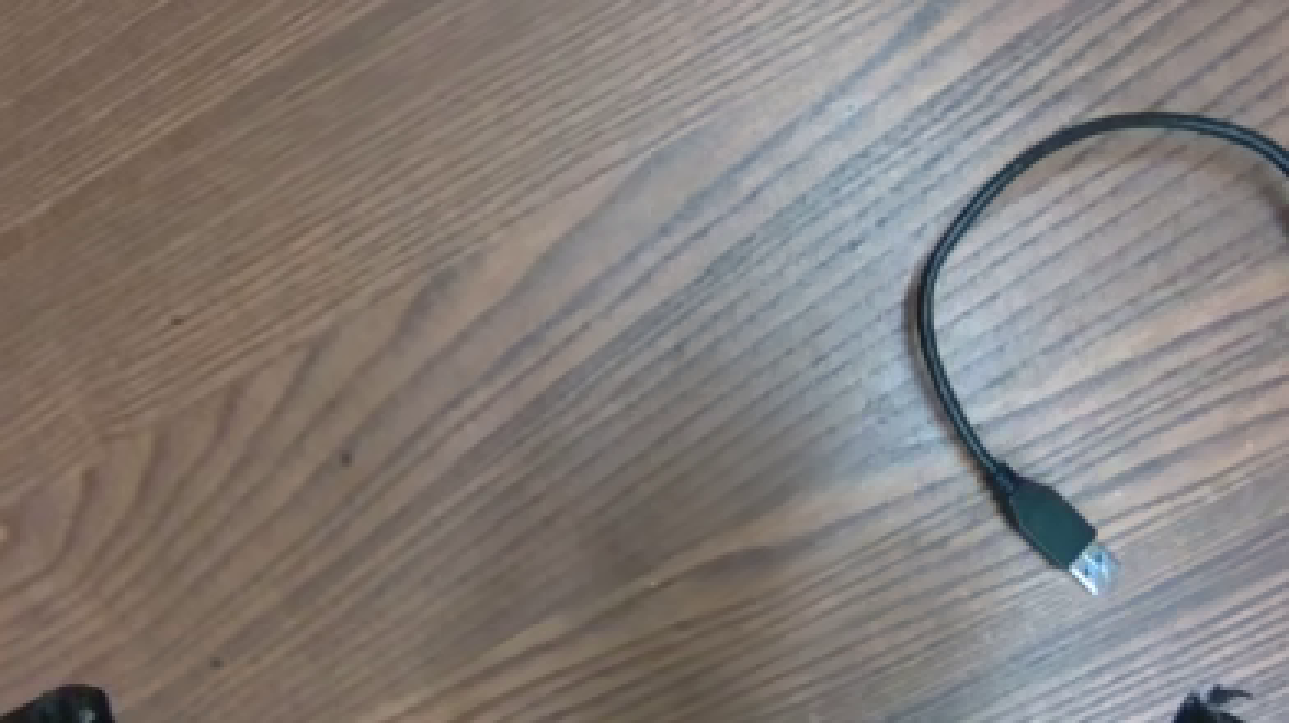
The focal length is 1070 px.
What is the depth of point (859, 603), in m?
0.335
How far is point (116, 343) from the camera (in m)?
0.374
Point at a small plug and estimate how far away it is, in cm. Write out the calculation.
Pixel: (1040, 517)
Opposite edges: (1011, 484), (1111, 584)
Size in the image = √((1111 − 1011)² + (584 − 484)²) = 141 px
Actual size ≈ 4.2 cm
Distance = focal length × actual size ÷ size in the image = 1070 × 4.2 ÷ 141 = 31.9 cm
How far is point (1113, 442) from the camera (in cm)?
32.6
